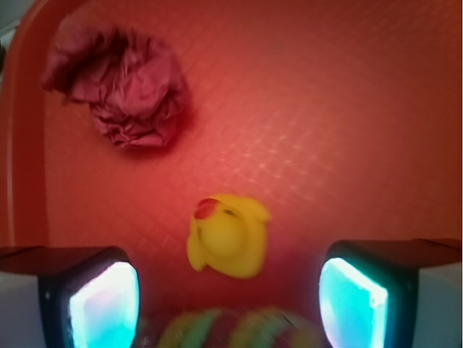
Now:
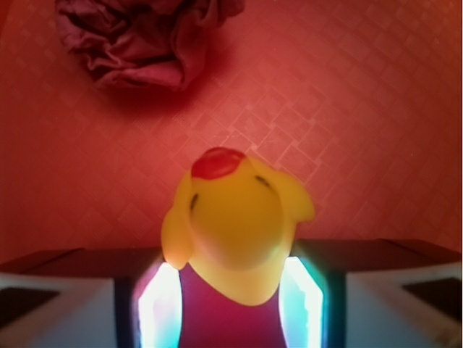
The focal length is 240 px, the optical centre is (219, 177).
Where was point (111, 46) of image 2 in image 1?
[123, 129]
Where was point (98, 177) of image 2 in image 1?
[121, 198]
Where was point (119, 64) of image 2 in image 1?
[128, 139]
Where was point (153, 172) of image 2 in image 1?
[152, 193]
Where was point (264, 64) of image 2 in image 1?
[216, 121]
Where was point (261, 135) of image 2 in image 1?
[215, 166]
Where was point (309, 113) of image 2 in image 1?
[245, 150]
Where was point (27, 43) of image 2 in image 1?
[69, 115]
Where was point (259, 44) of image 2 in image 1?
[212, 108]
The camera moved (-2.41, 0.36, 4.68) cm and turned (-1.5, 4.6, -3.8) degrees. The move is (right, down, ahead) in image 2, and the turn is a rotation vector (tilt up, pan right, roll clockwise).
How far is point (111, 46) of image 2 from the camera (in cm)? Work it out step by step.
Match in image 1: (123, 129)
Lens distortion: too large to triangulate
Depth ~ 5.3 cm
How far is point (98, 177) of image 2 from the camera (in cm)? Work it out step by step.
Match in image 1: (121, 198)
Lens distortion: small
Without the rotation = (121, 198) rotated by (1.5, -4.6, 3.8) degrees = (97, 185)
Shift in y = 185 - 177 = 8 px, too small to triangulate
Depth ~ 7.3 cm
